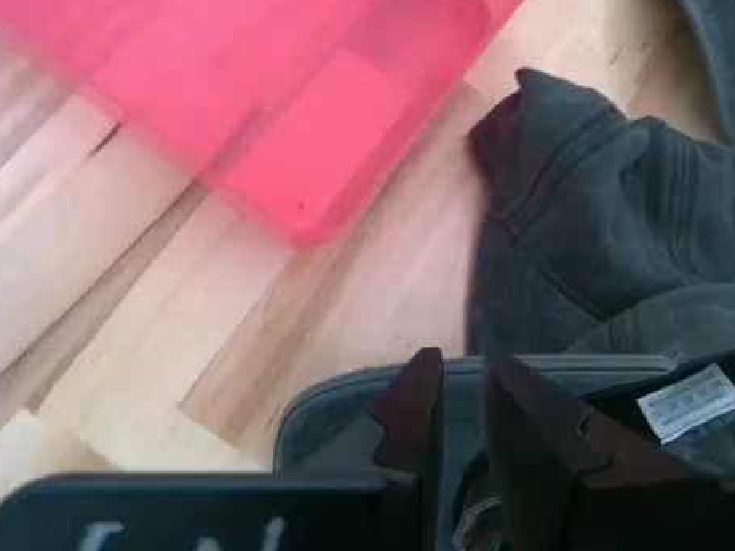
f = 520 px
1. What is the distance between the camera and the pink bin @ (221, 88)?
24.4 centimeters
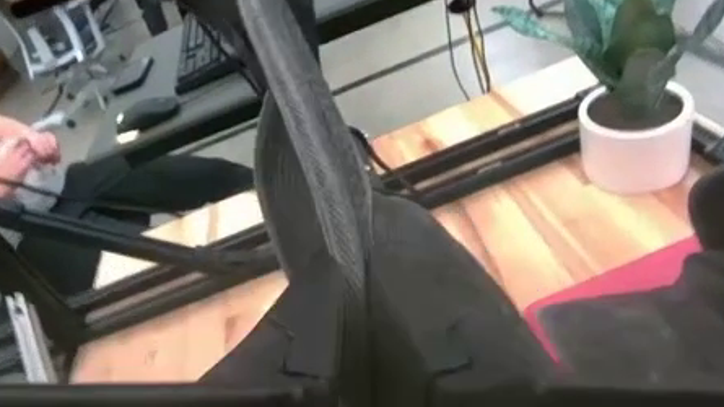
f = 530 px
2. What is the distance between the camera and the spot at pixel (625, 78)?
47.5 centimeters
